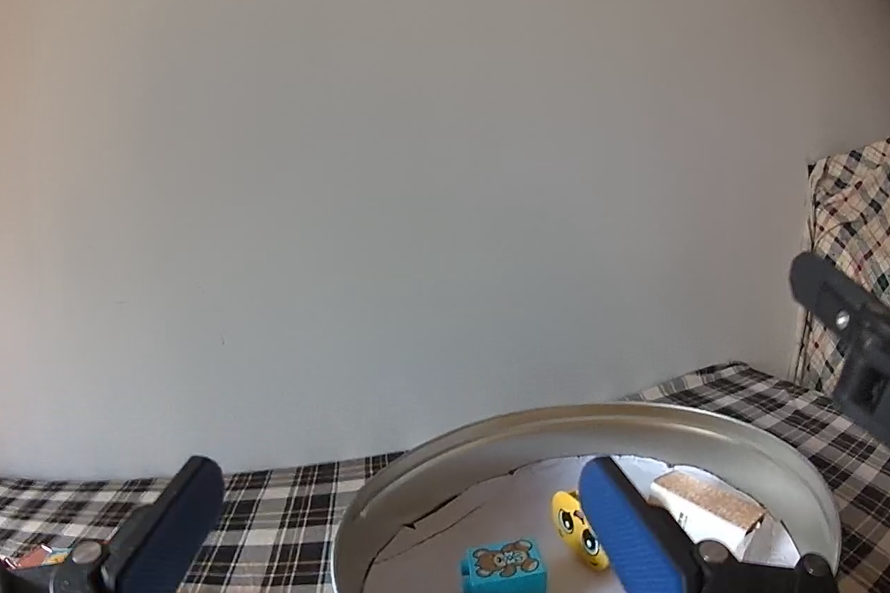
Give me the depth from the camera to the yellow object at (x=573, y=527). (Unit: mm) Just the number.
215
